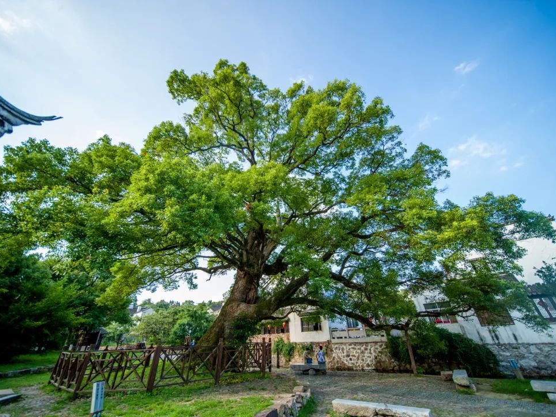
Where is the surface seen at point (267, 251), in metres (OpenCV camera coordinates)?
(-0.53, 2.21, 11.54)

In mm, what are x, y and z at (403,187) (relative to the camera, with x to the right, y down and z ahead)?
(5268, -868, 9176)

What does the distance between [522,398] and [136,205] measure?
41.2ft

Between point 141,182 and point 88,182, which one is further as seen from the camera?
point 88,182

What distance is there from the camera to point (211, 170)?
9934mm

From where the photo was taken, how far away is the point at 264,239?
1214 centimetres

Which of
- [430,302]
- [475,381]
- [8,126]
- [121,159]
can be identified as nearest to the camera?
[8,126]

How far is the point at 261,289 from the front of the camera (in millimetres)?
13585

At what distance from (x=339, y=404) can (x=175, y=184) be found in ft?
23.8

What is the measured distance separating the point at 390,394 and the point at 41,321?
17721mm

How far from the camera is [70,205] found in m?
5.82

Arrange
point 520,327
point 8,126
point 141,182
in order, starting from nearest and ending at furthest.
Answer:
1. point 8,126
2. point 141,182
3. point 520,327

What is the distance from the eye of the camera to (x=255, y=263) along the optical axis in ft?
36.0

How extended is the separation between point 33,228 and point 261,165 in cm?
711

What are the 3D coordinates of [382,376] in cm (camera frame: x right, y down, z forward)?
(546, 875, 1150)

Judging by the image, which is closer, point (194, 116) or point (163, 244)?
point (163, 244)

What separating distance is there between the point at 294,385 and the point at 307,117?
11.0 meters

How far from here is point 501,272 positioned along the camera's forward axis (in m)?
8.22

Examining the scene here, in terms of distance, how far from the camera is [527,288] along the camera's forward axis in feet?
34.1

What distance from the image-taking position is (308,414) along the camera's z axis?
18.8 ft

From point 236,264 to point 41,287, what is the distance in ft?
41.1

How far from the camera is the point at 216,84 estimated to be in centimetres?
1201

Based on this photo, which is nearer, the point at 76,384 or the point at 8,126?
the point at 8,126
